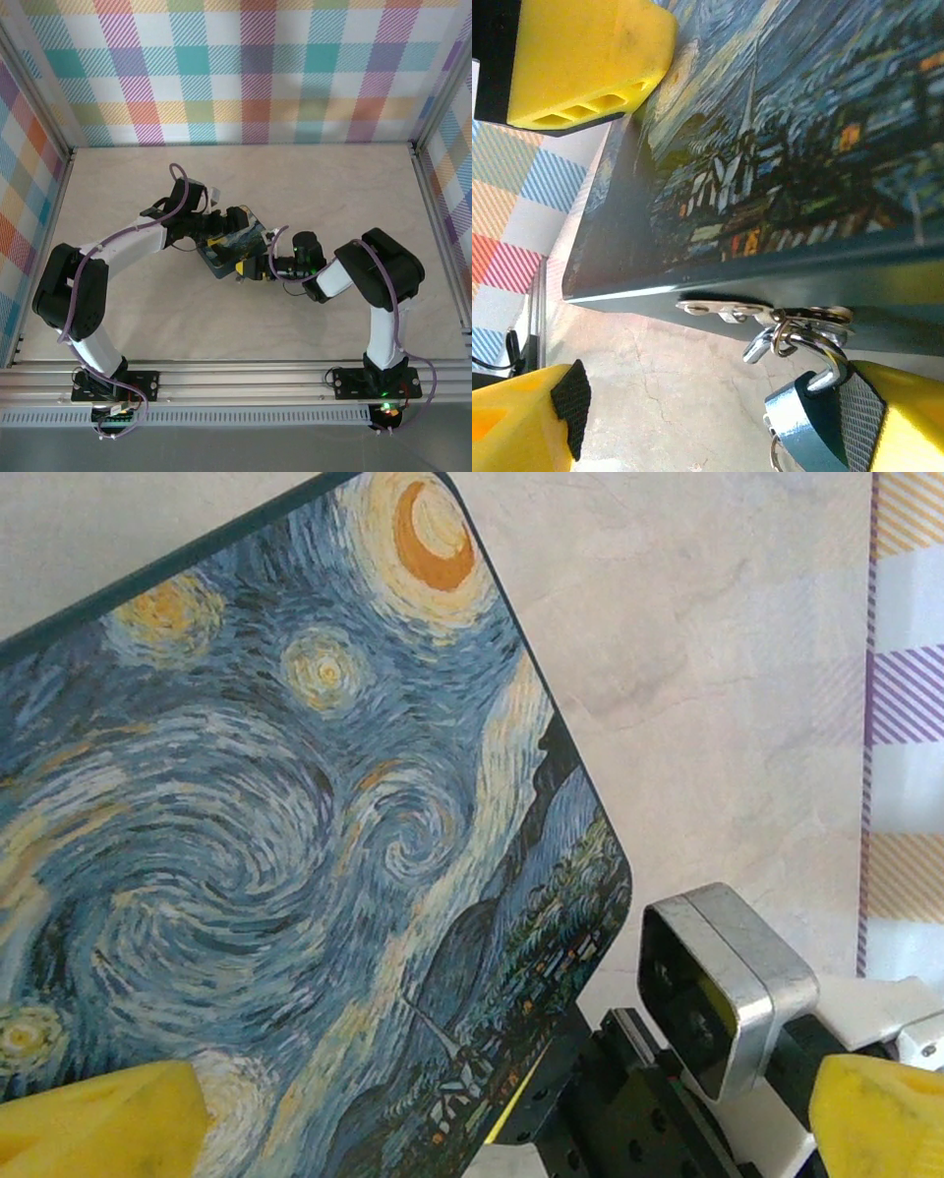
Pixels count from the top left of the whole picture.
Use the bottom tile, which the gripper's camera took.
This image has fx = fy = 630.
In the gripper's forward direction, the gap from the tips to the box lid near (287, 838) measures 0.027 metres.
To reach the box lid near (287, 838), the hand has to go left.
